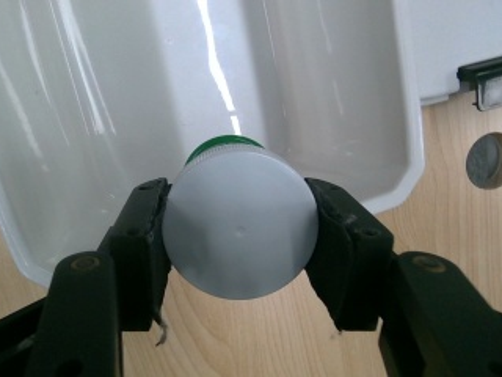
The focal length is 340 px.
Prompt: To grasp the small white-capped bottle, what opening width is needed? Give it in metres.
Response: 0.04m

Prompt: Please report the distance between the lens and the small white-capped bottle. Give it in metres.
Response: 0.09m

